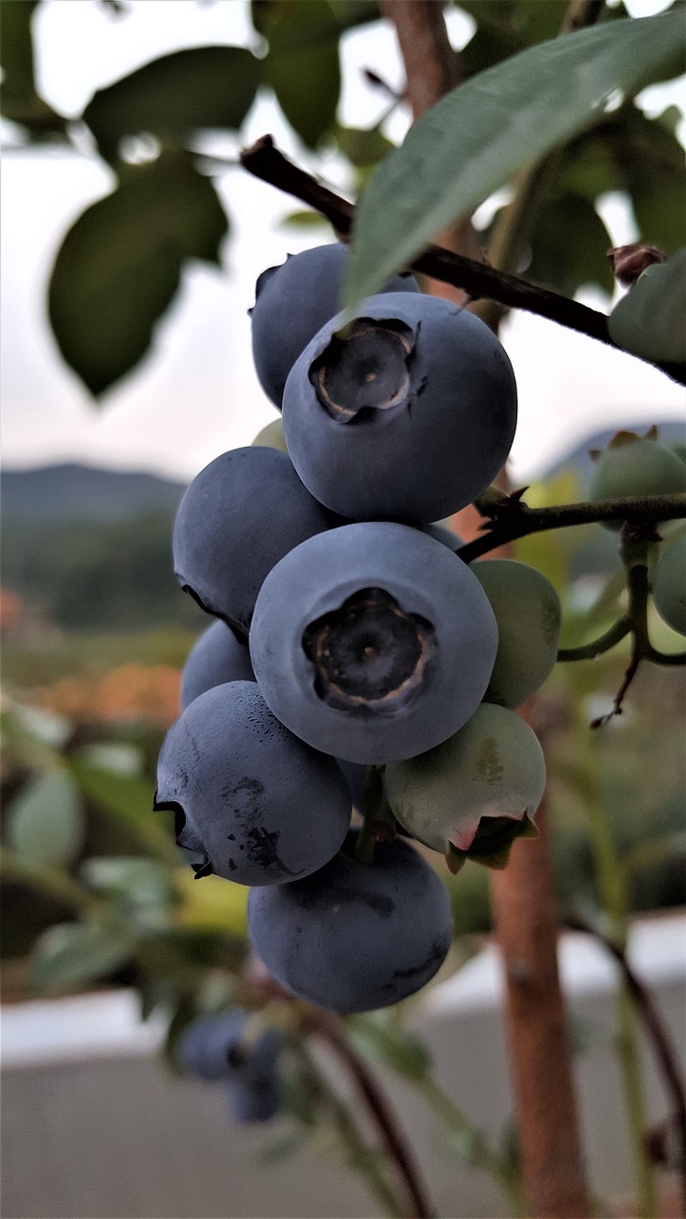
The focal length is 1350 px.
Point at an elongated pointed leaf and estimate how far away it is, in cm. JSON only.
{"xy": [498, 135], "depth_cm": 7.3}
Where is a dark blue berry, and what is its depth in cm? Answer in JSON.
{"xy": [355, 930], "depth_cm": 10.1}
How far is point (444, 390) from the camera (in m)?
0.088
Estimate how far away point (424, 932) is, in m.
0.104
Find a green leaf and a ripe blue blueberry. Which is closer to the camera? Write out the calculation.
Green leaf: at (130, 266), depth ≈ 18.8 cm
Ripe blue blueberry: at (373, 641), depth ≈ 8.6 cm
Depths: 8.6 < 18.8
Answer: ripe blue blueberry
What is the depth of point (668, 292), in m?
0.083
